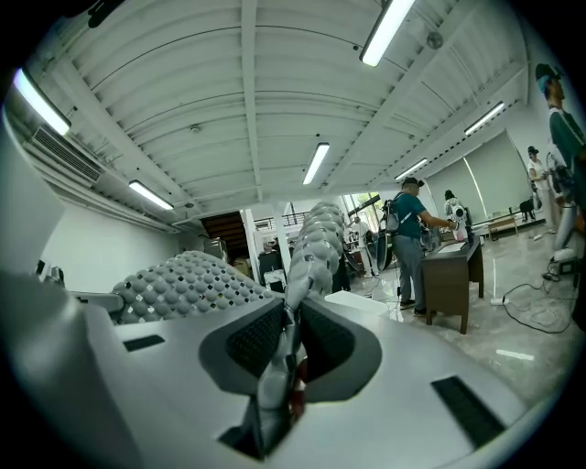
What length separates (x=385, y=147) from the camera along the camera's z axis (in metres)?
2.47

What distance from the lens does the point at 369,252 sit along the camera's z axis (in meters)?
3.30

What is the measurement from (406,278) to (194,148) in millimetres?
3386

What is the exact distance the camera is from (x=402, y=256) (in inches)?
50.85

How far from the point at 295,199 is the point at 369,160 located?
7.323ft

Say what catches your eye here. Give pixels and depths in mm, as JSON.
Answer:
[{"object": "bumpy mat", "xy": [197, 286], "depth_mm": 224}]

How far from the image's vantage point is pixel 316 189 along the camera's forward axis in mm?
4055

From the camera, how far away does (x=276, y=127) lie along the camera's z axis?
1673mm

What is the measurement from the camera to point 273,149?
6.946 feet

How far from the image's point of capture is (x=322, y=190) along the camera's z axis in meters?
3.99

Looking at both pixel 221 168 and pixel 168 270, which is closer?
pixel 168 270

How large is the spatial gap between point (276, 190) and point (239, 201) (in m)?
1.04

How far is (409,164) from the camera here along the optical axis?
308.4cm

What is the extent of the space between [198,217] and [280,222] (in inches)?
89.92

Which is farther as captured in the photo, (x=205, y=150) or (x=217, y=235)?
(x=217, y=235)

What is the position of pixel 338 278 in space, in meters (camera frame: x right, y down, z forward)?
(0.987, 1.047, 2.868)

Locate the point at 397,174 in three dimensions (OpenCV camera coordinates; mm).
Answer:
(3304, -1776, 3582)
